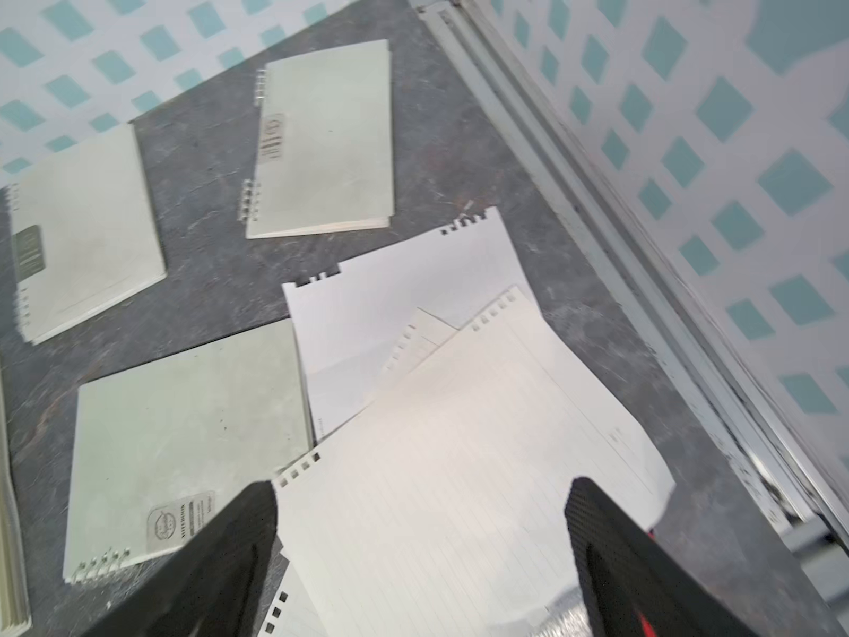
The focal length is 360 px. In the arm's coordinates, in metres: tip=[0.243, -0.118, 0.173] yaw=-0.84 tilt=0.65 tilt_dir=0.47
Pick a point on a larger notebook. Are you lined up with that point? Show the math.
Larger notebook: pixel (192, 425)
Spot straight below the gripper: (375, 422)
Offset right in the image ≈ -0.129 m
Offset up in the image ≈ -0.004 m
Image right, in the arm's axes = (cos(yaw), sin(yaw)) = (cos(-0.84), sin(-0.84)) = (0.667, -0.745)
Image up, in the arm's axes = (-sin(yaw), cos(yaw)) = (0.745, 0.667)
Move = offset right × image right + offset up × image up = -0.129 × (0.667, -0.745) + (-0.004) × (0.745, 0.667) = (-0.089, 0.093) m
Goal = tip + move = (0.243, -0.118) + (-0.089, 0.093) = (0.154, -0.025) m
Length of the move = √((-0.089)² + 0.093²) = 0.129 m
Lined up (within 0.02 m)? 0.129 ≥ 0.02, so no
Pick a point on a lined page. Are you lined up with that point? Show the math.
Lined page: pixel (433, 542)
Spot straight below the gripper: (375, 422)
Offset right in the image ≈ 0.041 m
Offset up in the image ≈ -0.074 m
Image right, in the arm's axes = (cos(yaw), sin(yaw)) = (cos(-0.84), sin(-0.84)) = (0.667, -0.745)
Image up, in the arm's axes = (-sin(yaw), cos(yaw)) = (0.745, 0.667)
Move = offset right × image right + offset up × image up = 0.041 × (0.667, -0.745) + (-0.074) × (0.745, 0.667) = (-0.028, -0.080) m
Goal = tip + move = (0.243, -0.118) + (-0.028, -0.080) = (0.215, -0.198) m
Length of the move = √((-0.028)² + (-0.080)²) = 0.085 m
Lined up (within 0.02 m)? 0.085 ≥ 0.02, so no
